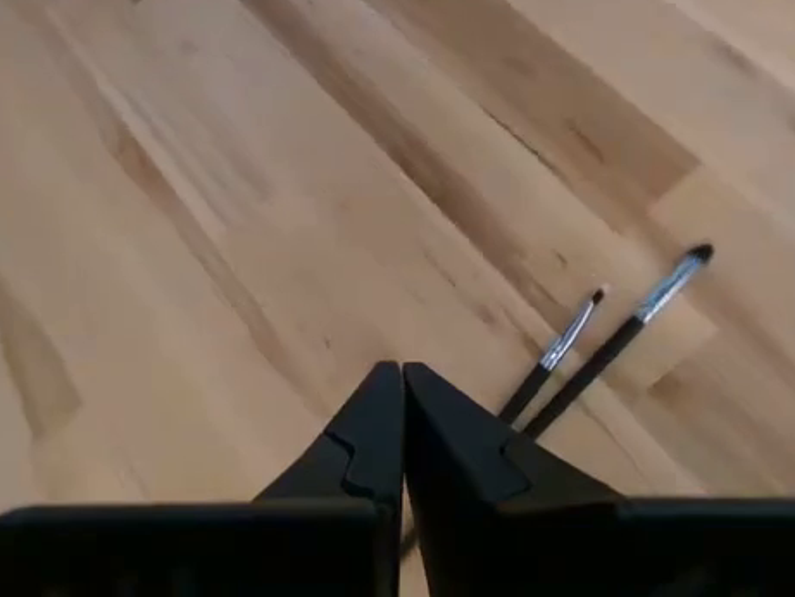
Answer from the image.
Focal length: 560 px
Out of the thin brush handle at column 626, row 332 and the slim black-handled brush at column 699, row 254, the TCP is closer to the thin brush handle.
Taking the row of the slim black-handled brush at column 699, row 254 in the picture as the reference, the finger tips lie below it.
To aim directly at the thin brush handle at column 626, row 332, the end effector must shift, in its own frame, down.
